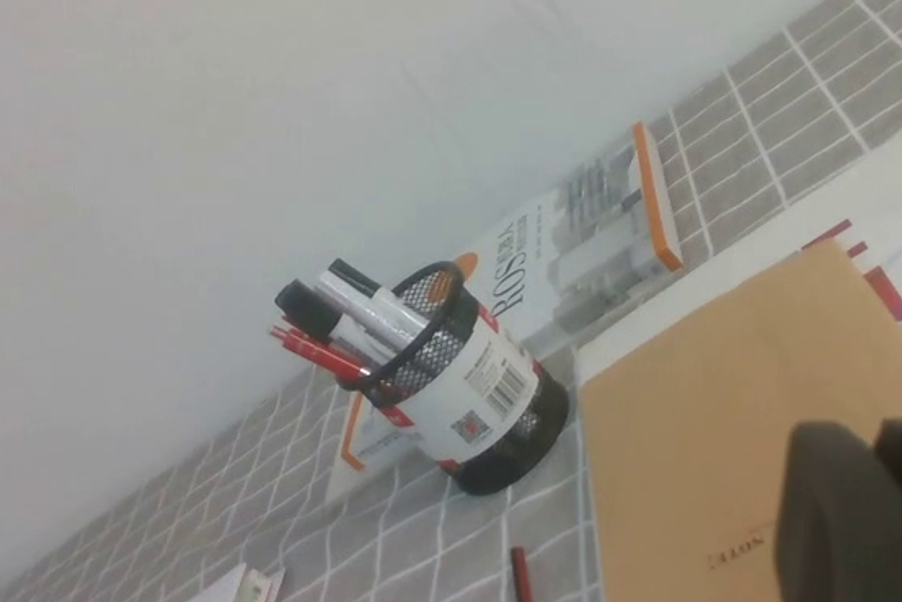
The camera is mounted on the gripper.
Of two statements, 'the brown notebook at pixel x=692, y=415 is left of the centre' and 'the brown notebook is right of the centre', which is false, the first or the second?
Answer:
the first
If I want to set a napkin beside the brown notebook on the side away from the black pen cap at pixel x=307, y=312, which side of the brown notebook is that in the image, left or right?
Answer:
right
